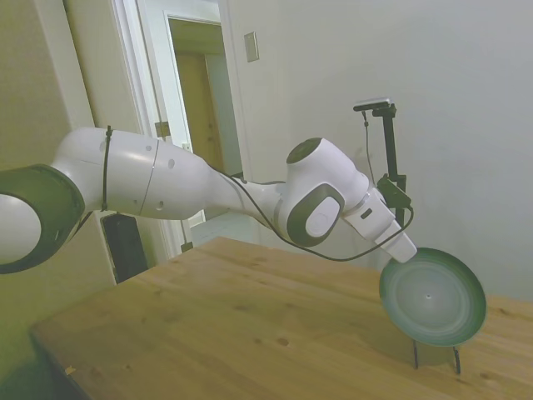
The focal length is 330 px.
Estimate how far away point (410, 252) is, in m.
0.55
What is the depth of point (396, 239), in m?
0.54
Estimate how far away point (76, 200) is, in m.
0.37
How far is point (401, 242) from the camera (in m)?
0.54
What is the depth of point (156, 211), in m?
0.43
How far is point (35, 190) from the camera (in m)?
0.33
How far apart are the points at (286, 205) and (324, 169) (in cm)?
8.3
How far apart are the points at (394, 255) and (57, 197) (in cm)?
49.0
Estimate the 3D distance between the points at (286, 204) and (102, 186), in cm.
26.8
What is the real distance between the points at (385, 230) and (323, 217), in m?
0.11
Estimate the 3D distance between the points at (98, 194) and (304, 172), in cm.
29.5
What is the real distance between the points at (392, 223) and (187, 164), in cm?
34.1
